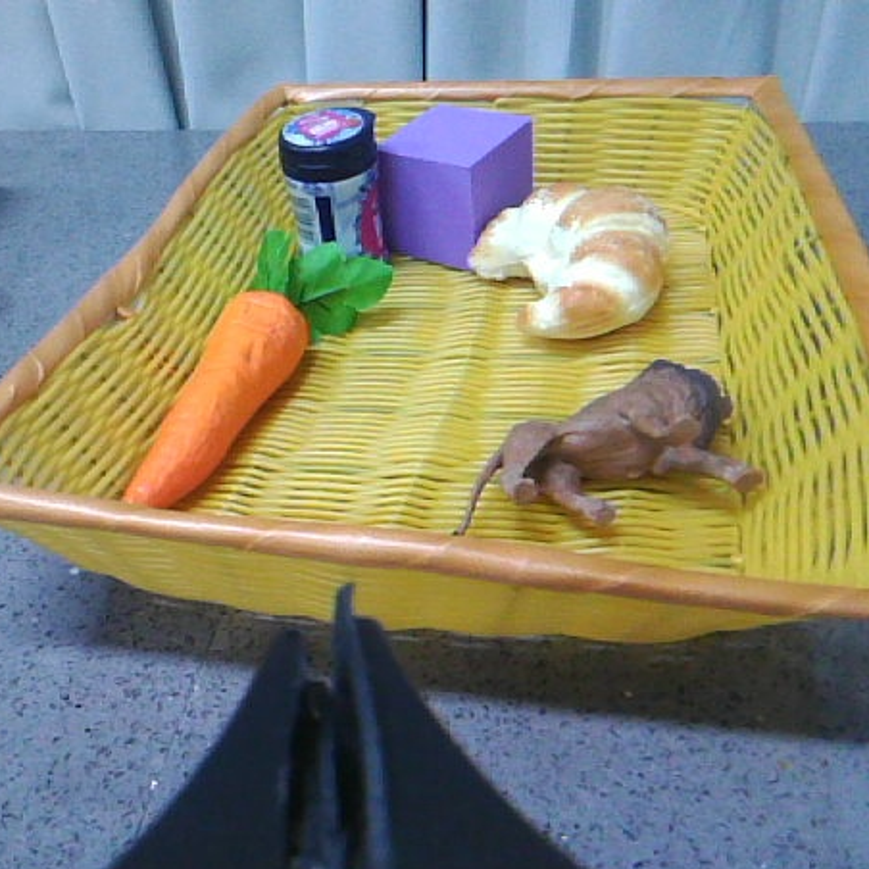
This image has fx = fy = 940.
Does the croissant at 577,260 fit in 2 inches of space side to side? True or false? false
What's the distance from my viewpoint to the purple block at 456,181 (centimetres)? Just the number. 46.5
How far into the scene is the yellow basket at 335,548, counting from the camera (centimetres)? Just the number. 25.0
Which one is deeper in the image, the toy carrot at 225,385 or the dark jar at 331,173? dark jar
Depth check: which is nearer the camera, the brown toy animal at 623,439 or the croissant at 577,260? brown toy animal
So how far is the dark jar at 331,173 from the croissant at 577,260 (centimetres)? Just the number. 12.2
